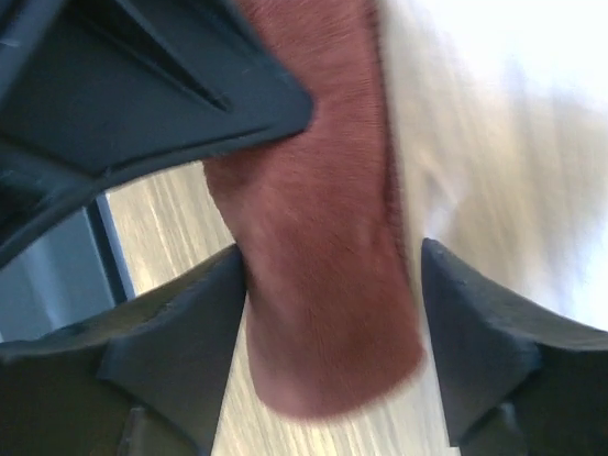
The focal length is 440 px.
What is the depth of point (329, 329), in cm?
14.4
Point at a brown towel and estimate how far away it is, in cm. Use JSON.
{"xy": [307, 202], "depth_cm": 13.7}
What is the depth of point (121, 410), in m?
0.068
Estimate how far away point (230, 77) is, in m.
0.122
